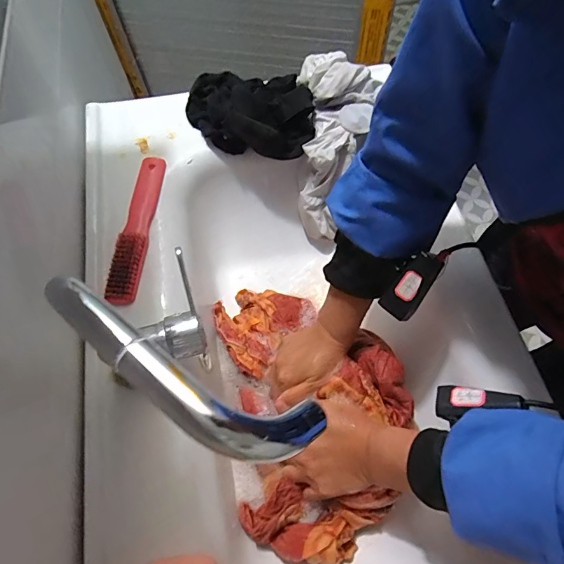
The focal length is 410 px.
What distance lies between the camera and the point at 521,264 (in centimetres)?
47.4

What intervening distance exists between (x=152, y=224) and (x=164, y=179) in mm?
76

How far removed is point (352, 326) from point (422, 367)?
0.117 metres

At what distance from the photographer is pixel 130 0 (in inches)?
33.09

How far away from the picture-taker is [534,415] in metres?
0.295

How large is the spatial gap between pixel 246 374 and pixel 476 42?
1.320ft

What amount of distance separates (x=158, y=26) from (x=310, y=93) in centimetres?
53.6

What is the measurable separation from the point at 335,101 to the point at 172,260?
31.3cm

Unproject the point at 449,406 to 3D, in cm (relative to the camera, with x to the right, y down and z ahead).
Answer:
(14.6, 10.9, 36.0)

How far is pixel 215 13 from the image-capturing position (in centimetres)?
81.8

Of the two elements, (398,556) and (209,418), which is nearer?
(209,418)

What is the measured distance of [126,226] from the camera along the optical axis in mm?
499

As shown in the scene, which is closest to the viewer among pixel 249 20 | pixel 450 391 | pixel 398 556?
pixel 450 391

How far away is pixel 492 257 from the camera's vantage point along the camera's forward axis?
1.611ft

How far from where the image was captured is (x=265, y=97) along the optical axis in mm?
552

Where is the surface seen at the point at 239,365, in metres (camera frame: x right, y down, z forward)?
(-0.053, 0.104, 0.514)

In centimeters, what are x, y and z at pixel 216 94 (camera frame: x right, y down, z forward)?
(-8.9, -25.4, 55.7)

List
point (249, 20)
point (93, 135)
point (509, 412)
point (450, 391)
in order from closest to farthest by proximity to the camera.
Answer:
point (509, 412)
point (450, 391)
point (93, 135)
point (249, 20)

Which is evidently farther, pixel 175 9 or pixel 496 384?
pixel 175 9

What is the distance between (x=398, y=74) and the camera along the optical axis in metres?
0.298

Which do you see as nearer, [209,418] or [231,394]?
[209,418]

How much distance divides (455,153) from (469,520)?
0.265 metres

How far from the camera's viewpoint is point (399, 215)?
377 millimetres
